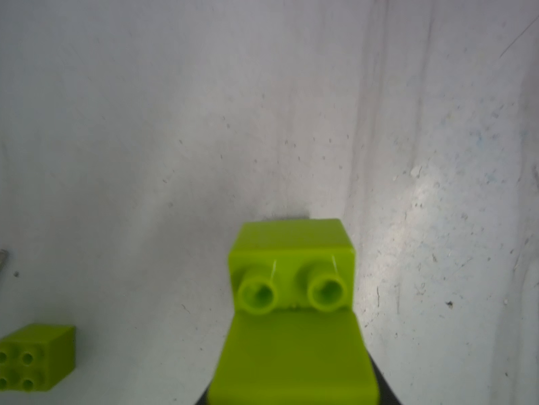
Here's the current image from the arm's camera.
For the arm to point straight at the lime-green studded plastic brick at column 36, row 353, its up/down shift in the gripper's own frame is 57 mm down.
